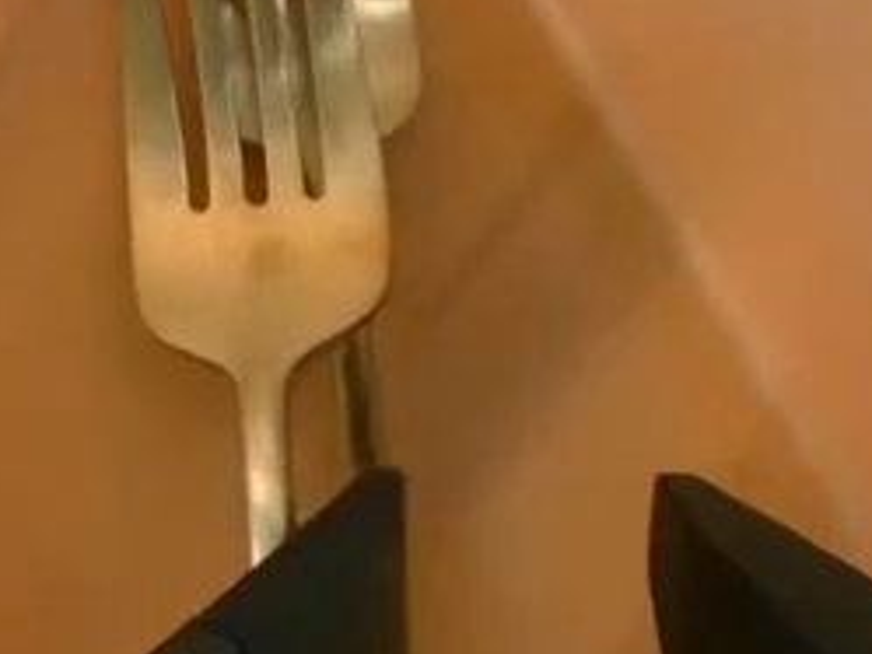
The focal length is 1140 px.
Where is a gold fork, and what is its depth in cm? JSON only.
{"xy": [260, 246], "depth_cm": 11.8}
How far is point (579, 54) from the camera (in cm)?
13.2
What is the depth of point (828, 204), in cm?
14.0
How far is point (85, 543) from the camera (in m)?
0.130
